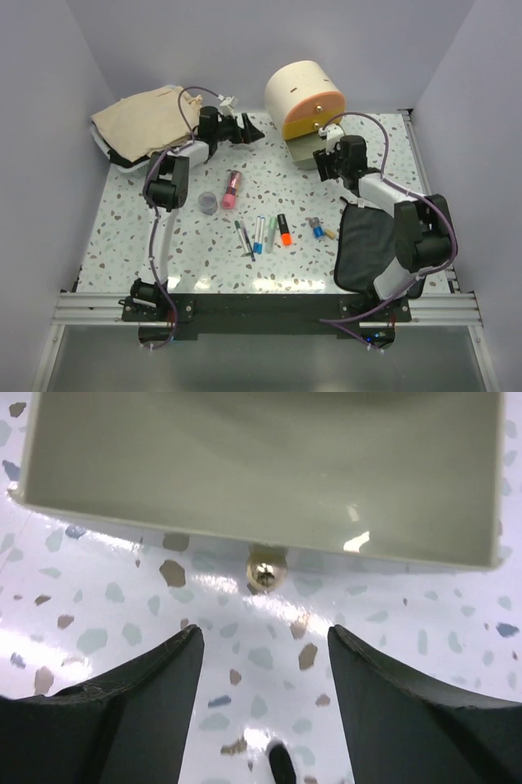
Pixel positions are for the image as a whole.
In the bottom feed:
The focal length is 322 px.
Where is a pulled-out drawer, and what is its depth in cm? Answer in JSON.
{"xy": [261, 465], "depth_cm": 23.5}
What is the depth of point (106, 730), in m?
0.06
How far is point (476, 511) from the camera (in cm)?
16.5
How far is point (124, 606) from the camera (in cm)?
21.9
